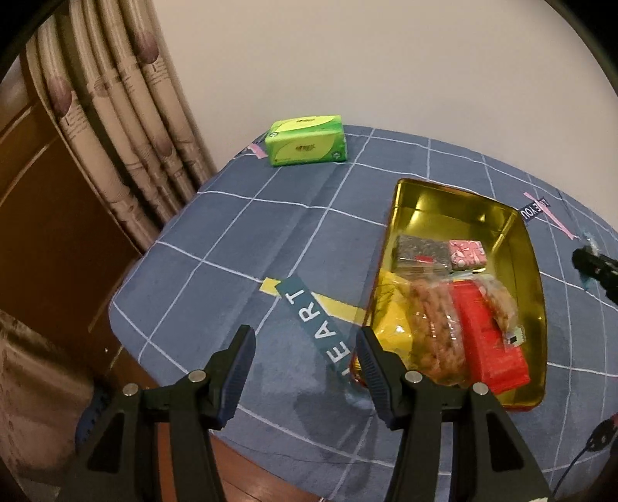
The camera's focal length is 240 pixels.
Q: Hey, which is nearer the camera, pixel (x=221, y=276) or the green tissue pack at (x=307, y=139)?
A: pixel (x=221, y=276)
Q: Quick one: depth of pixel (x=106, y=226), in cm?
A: 54.4 cm
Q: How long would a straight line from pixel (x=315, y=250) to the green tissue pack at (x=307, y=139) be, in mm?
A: 205 mm
